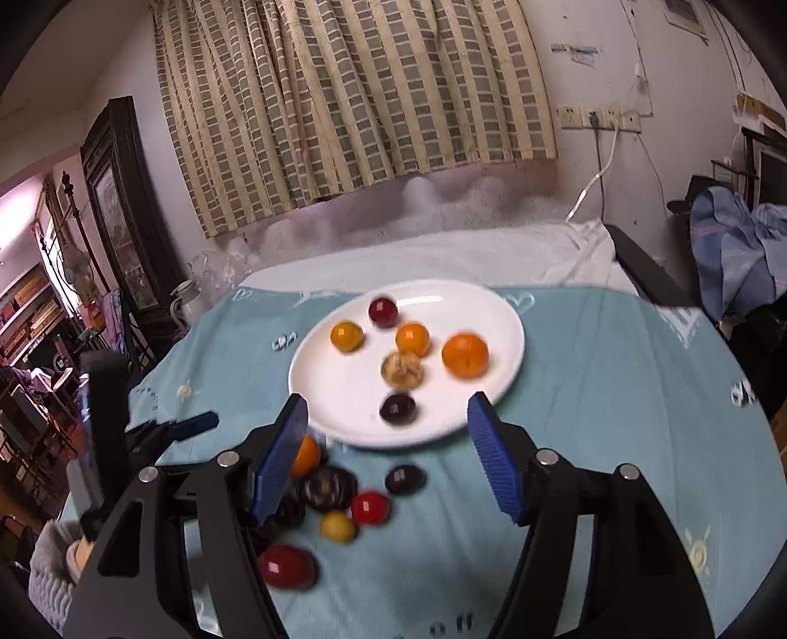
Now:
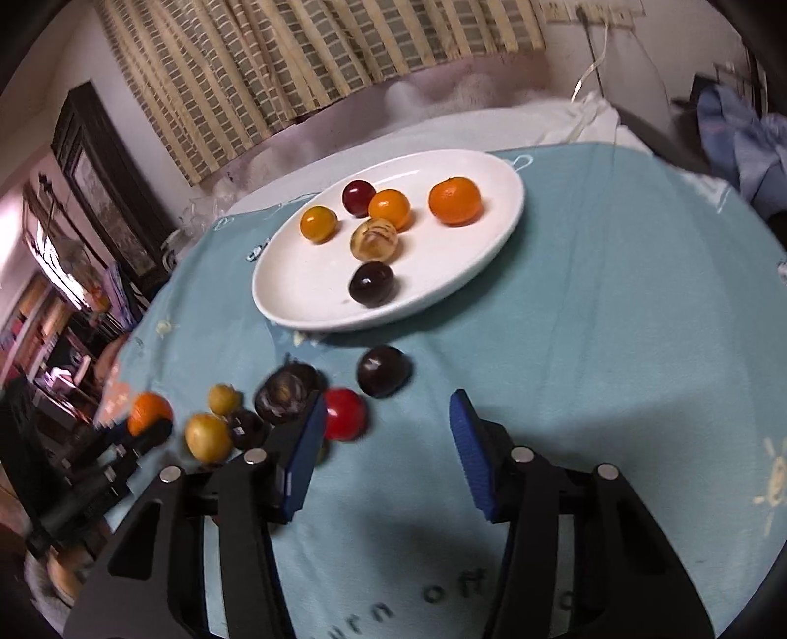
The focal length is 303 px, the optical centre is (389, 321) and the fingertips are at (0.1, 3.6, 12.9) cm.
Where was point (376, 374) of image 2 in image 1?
[400, 483]
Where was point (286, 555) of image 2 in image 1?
[320, 607]
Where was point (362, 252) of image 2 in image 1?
[393, 381]
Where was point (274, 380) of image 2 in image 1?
[316, 474]
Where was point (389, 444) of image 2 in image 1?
[407, 529]
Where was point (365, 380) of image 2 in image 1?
[390, 486]
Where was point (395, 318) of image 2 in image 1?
[417, 443]
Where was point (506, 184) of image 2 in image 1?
[511, 333]
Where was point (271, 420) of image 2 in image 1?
[309, 504]
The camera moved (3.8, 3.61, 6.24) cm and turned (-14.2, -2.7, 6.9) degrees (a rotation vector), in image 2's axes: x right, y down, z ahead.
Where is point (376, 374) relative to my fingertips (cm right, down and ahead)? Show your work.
Match in image 1: (400, 483)
Lens distortion: too large to triangulate
Depth ~ 16.4 cm
Right of the camera = (x - centre x) * depth / focal length = (376 - 389) * 16.4 / 303 = -0.7 cm
Down from the camera = (y - centre y) * depth / focal length = (374 - 321) * 16.4 / 303 = 2.9 cm
From the fingertips = (right, down, depth) - fingertips = (-0.7, 2.9, 16.4) - (0.1, 3.6, 12.9) = (-0.8, -0.7, 3.5) cm
Would closing now pinch that exact spot? no
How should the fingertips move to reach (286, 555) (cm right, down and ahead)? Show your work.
Match in image 1: (320, 607)
Lens distortion: too large to triangulate
Depth ~ 12.5 cm
Right of the camera ~ -5.8 cm
Down from the camera ~ 13.2 cm
From the fingertips = (right, down, depth) - fingertips = (-5.8, 13.2, 12.5) - (0.1, 3.6, 12.9) = (-5.9, 9.6, -0.4) cm
Would closing now pinch that exact spot? no
